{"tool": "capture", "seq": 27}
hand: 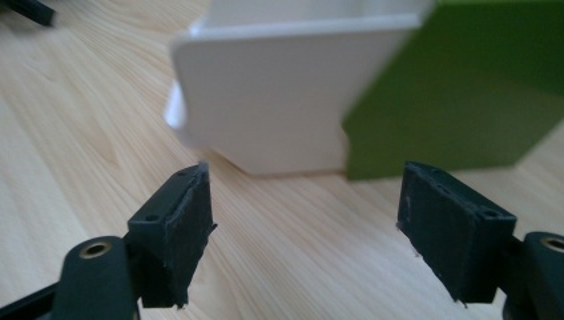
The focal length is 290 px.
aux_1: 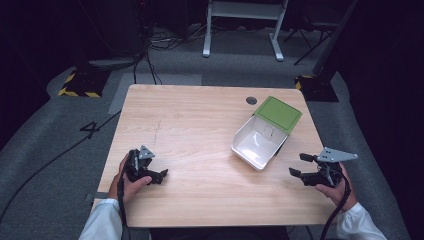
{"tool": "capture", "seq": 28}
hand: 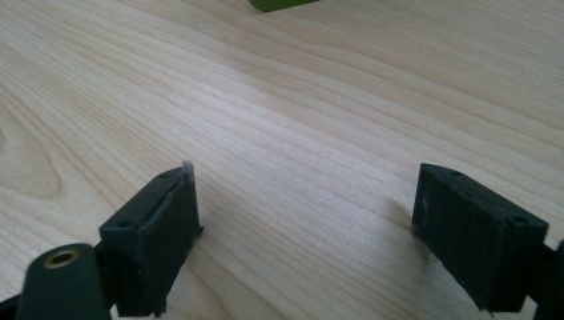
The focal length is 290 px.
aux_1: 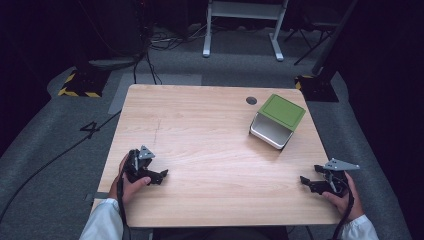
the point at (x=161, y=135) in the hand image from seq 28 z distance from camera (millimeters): 125
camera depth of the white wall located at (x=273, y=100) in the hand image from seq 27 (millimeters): 150
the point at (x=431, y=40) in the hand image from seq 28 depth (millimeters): 157
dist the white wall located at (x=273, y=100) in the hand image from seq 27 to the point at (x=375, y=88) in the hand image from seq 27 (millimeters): 52
